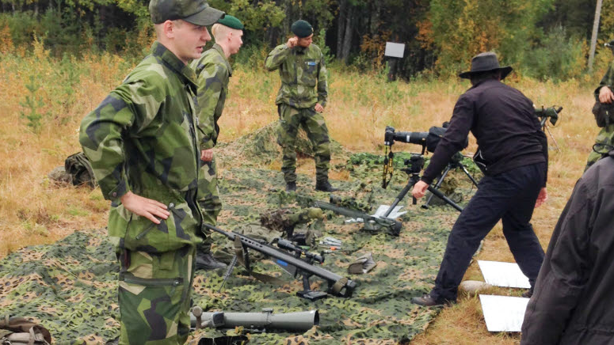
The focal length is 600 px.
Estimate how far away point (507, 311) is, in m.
4.61
